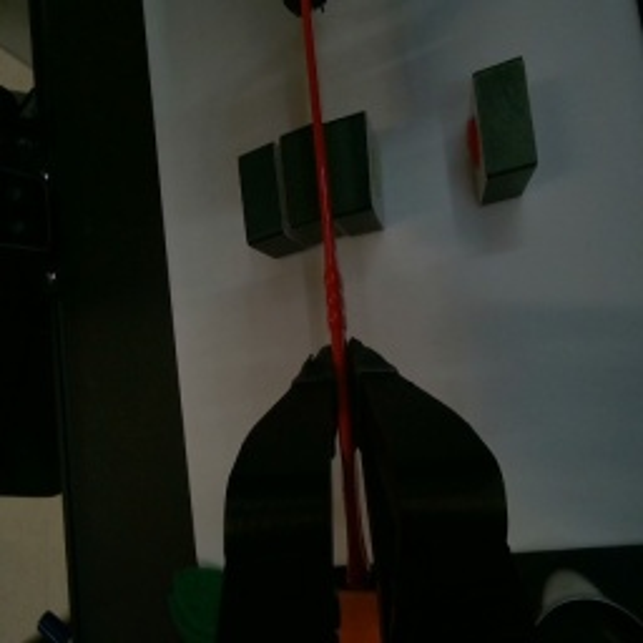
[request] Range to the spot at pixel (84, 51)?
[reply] 30.4 cm.
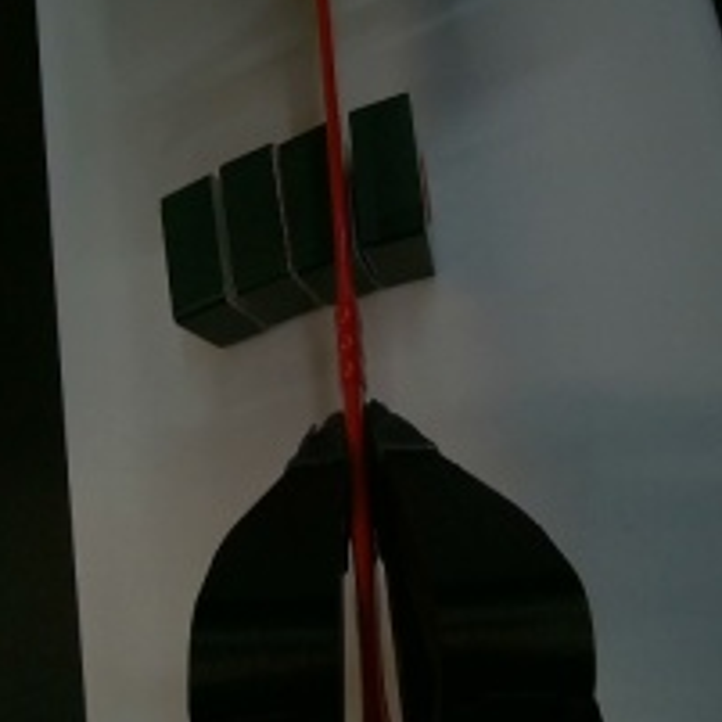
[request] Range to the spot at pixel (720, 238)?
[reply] 19.2 cm.
